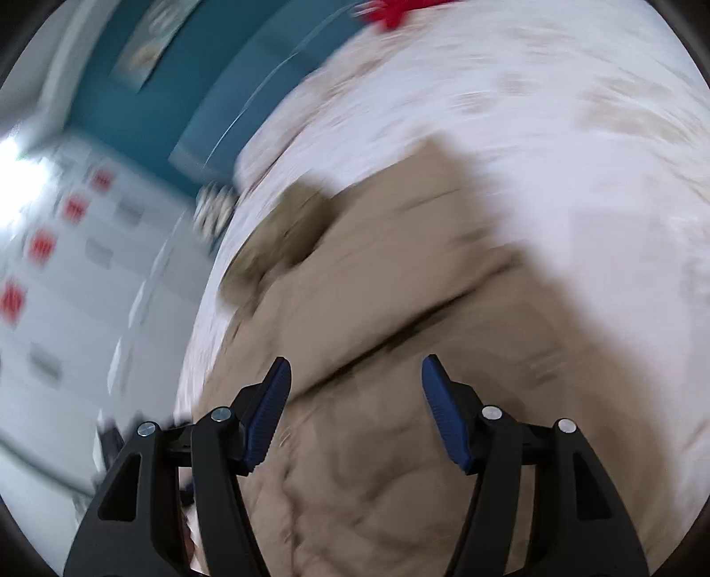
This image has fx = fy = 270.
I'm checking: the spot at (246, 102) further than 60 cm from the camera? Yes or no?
Yes.
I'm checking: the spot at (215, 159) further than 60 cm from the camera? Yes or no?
Yes.
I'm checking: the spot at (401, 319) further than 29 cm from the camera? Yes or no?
No.
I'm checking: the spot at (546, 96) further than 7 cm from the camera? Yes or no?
Yes.
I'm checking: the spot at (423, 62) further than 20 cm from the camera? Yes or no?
Yes.
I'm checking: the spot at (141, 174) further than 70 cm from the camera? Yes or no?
Yes.
